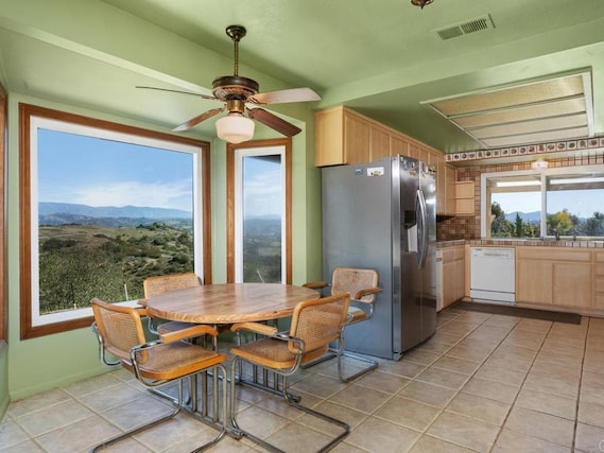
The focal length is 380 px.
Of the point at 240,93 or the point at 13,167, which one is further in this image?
the point at 13,167

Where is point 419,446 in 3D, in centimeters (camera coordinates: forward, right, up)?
(200, 63, -118)

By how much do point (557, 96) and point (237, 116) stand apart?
2834mm

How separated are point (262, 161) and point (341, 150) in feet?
2.81

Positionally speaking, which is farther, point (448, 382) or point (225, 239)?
point (225, 239)

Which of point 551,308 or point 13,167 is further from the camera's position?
point 551,308

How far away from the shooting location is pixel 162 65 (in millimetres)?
2429

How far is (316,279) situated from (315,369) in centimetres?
90

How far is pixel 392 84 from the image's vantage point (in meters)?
3.11

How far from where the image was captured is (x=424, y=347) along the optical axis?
3.61 meters

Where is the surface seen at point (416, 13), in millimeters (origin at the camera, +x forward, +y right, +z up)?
(2227, 684, 1271)

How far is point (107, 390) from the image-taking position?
280cm

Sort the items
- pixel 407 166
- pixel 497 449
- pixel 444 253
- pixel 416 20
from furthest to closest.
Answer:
1. pixel 444 253
2. pixel 407 166
3. pixel 416 20
4. pixel 497 449

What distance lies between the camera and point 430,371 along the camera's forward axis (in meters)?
3.02

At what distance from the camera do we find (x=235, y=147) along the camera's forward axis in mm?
3951

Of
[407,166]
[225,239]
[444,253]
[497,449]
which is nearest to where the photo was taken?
[497,449]

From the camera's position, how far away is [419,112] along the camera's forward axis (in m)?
3.75

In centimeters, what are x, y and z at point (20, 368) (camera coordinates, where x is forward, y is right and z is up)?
(271, -196, -99)

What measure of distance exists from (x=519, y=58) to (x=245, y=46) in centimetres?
188

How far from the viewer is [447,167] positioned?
20.1 feet

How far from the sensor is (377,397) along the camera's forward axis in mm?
2586

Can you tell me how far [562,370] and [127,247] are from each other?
389cm

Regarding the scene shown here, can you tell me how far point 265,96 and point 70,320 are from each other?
2.31 m
